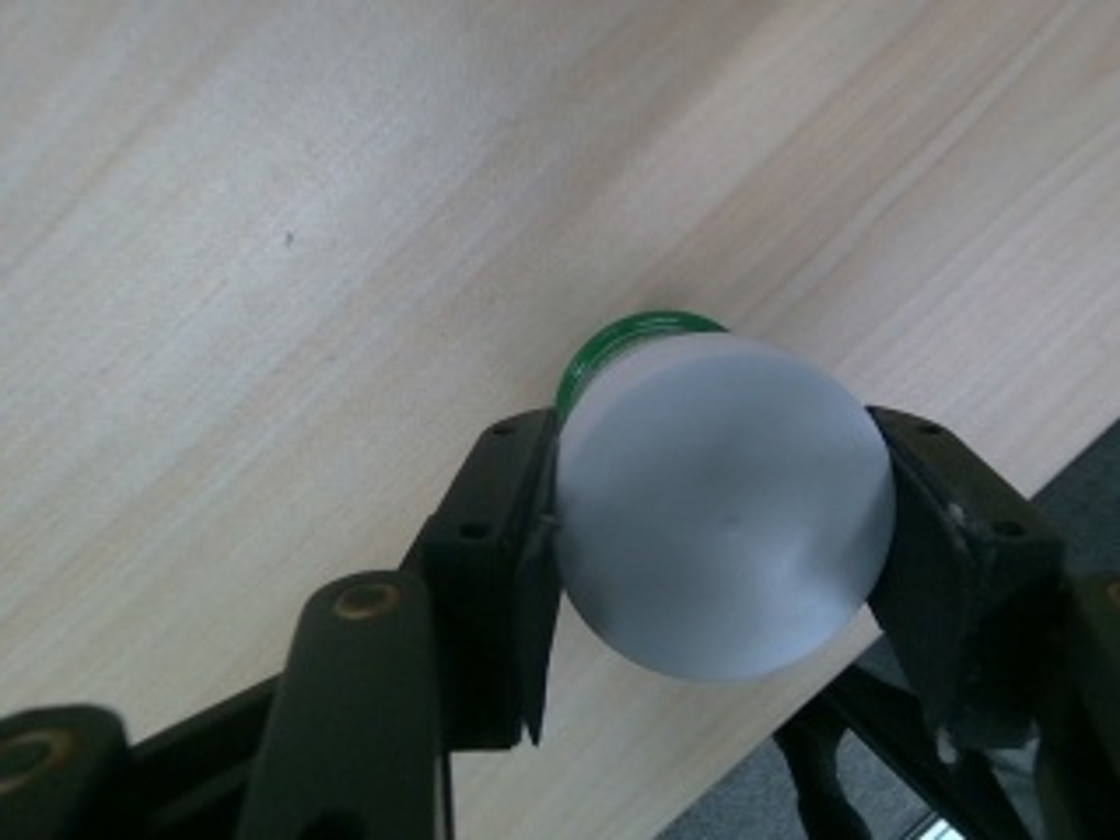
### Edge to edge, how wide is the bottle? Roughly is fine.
0.04 m

